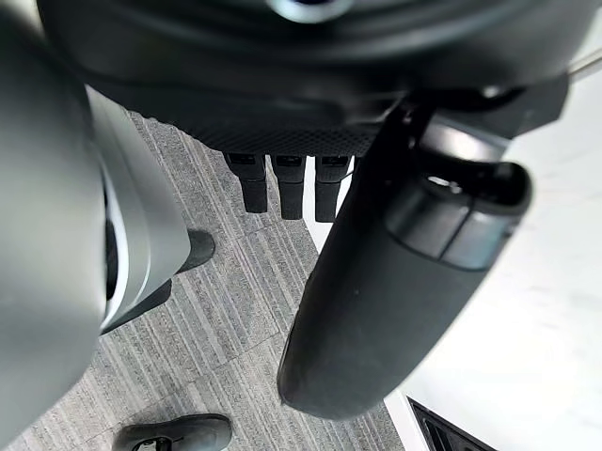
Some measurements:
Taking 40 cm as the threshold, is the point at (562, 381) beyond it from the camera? No.
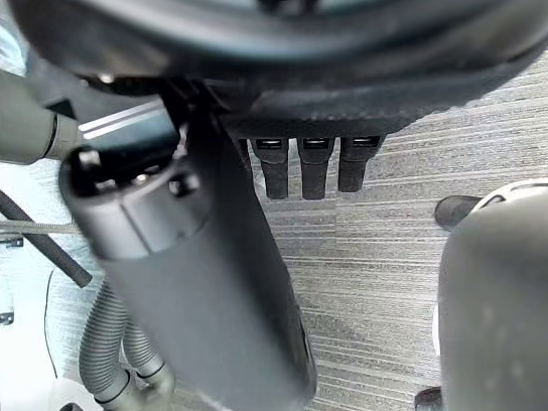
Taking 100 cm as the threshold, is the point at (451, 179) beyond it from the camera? No.
